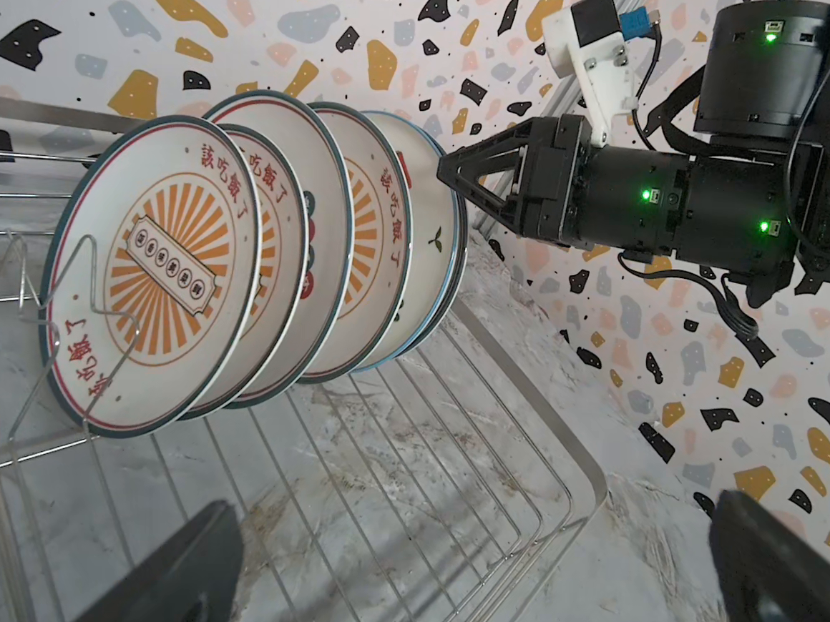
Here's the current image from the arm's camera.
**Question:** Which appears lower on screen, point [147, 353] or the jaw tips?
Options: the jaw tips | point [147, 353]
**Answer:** the jaw tips

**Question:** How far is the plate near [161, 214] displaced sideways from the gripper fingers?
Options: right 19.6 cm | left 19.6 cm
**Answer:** left 19.6 cm

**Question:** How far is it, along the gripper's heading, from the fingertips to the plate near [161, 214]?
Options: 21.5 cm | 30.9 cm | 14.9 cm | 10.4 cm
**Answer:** 21.5 cm

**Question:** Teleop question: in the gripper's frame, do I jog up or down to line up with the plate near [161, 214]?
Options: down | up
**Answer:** down

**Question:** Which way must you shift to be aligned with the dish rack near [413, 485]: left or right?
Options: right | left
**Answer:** left

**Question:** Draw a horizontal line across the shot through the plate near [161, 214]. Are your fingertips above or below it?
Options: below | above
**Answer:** below

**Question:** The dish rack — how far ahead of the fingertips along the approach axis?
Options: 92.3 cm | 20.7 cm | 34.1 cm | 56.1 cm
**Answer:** 20.7 cm

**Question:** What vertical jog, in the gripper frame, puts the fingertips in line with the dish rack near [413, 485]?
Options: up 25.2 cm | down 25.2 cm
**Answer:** down 25.2 cm

